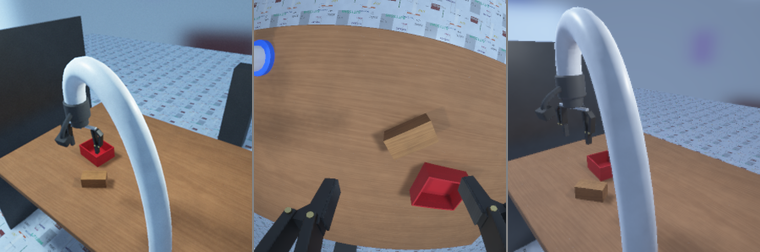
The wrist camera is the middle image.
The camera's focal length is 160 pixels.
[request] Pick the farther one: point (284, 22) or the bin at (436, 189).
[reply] Point (284, 22).
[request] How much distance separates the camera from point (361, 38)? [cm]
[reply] 28.9 cm.
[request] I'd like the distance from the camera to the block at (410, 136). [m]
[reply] 0.313 m.
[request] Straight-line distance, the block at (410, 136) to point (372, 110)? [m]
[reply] 0.098 m.
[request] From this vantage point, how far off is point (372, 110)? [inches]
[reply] 13.7 in.
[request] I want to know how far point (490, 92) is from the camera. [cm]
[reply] 31.2 cm.
